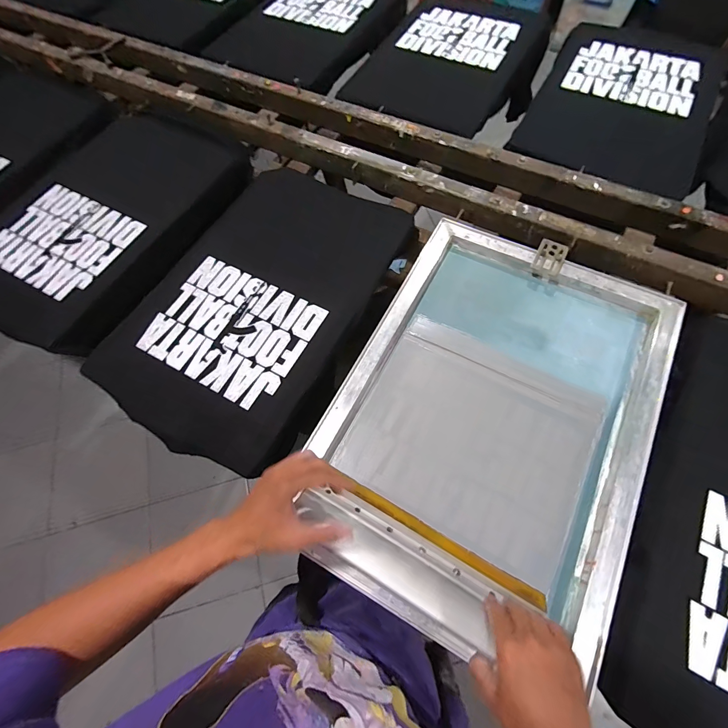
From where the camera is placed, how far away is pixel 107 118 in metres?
0.998

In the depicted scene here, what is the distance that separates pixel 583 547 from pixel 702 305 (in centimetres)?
50.3

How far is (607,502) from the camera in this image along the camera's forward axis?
20.45 inches

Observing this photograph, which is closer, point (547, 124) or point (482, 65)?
point (547, 124)

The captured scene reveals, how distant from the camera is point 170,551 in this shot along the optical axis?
0.379 meters

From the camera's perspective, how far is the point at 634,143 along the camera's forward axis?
84.0 cm

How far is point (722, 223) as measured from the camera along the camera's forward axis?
683mm

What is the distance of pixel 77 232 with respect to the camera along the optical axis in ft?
2.687

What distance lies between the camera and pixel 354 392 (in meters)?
0.600

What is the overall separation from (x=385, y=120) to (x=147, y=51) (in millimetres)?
795

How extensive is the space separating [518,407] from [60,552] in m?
1.766

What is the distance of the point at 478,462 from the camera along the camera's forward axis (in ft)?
1.863

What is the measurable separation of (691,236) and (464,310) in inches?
19.11

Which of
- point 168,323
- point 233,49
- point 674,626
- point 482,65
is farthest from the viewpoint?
point 233,49

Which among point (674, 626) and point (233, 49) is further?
point (233, 49)

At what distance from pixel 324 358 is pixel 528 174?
0.617 meters

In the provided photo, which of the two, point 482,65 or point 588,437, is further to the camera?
point 482,65

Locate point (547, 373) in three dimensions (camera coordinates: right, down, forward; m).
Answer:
(0.324, 0.016, 0.630)

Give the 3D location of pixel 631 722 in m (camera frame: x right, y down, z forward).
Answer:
(0.320, 0.429, 0.427)

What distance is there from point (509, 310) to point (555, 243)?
0.163m

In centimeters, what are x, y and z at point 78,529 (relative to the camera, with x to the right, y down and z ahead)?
(-113.5, 65.8, 141.7)

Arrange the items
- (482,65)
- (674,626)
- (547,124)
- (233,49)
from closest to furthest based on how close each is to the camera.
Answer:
(674,626) < (547,124) < (482,65) < (233,49)

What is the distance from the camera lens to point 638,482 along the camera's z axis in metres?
0.517
